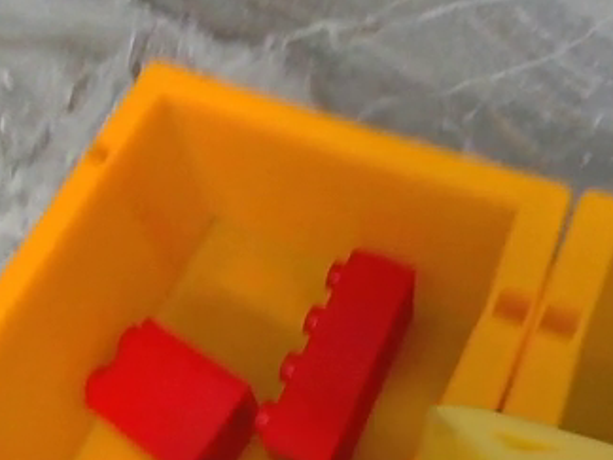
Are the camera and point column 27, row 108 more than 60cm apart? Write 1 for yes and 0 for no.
0
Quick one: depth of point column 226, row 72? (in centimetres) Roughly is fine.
Maybe 31cm.
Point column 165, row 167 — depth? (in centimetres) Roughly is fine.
Roughly 22cm.
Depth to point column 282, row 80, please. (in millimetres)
I'd estimate 306mm.
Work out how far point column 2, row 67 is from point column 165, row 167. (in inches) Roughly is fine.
Roughly 6in.
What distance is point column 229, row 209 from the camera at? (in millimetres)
Approximately 252mm.
